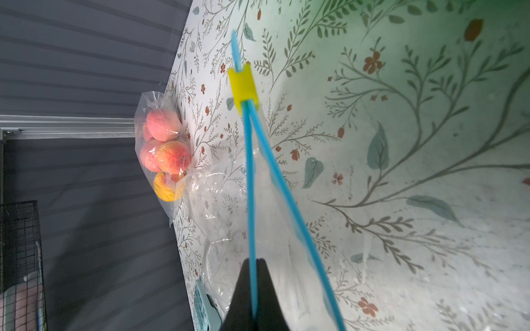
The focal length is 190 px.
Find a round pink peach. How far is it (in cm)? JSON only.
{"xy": [150, 147], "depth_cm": 40.9}
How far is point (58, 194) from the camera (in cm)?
50.6
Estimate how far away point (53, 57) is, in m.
0.385
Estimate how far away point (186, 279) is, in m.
0.550
